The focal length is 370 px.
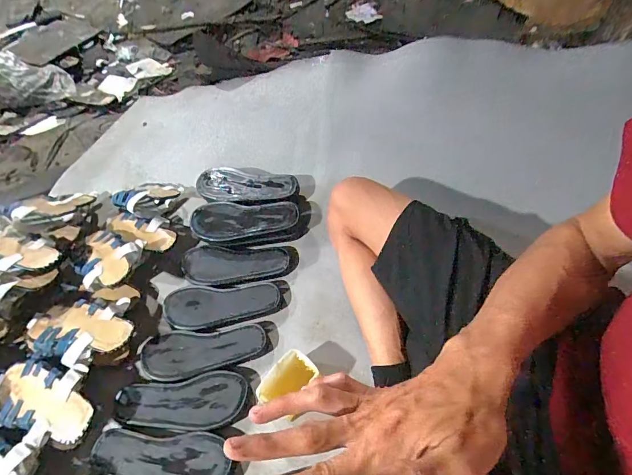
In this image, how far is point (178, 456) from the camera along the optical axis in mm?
583

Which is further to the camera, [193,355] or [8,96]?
[8,96]

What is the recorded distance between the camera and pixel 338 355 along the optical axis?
657 mm

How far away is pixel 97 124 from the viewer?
44.87 inches

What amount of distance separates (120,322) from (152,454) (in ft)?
0.763

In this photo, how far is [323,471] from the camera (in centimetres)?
23.0

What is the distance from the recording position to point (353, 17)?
1395 millimetres

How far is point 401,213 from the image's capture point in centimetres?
58.1

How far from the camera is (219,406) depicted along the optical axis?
626 millimetres

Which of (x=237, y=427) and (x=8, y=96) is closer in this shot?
(x=237, y=427)

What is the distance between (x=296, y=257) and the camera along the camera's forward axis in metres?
0.770

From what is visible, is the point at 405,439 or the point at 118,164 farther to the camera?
the point at 118,164

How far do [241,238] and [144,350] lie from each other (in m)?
0.280

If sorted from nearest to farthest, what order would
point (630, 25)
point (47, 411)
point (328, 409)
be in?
point (328, 409) < point (47, 411) < point (630, 25)

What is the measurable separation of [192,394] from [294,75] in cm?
72.4

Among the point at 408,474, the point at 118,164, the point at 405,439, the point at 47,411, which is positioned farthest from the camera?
the point at 118,164

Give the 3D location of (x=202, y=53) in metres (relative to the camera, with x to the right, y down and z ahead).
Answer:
(-0.363, -0.587, 1.172)

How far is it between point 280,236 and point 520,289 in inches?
20.06

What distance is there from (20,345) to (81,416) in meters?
0.289

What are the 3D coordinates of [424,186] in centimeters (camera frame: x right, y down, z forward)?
(22.0, -10.3, 74.7)

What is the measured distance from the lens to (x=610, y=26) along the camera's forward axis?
2.540 ft

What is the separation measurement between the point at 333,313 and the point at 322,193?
0.886ft

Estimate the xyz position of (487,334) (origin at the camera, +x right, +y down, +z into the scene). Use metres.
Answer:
(0.142, 0.080, 0.303)
